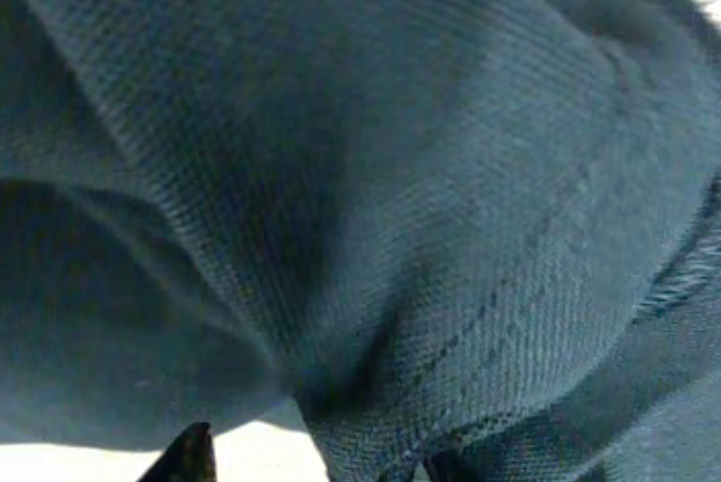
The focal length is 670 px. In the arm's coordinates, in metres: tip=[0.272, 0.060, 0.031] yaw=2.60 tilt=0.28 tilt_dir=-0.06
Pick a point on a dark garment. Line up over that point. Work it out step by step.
Dark garment: at (191, 132)
Going straight down, the gripper lands at: (378, 276)
Error right in the image ≈ -0.014 m
Error up in the image ≈ 0.049 m
Image right, in the arm's axes = (cos(yaw), sin(yaw)) = (cos(2.60), sin(2.60)) = (-0.857, 0.516)
Image up, in the arm's axes = (-sin(yaw), cos(yaw)) = (-0.516, -0.857)
Move = error right × image right + error up × image up = -0.014 × (-0.857, 0.516) + 0.049 × (-0.516, -0.857) = (-0.013, -0.049) m
New position = tip + move = (0.272, 0.060) + (-0.013, -0.049) = (0.259, 0.011) m
Distance to move = √((-0.013)² + (-0.049)²) = 0.051 m
Already lined up (within 0.02 m)? 0.051 ≥ 0.02, so no
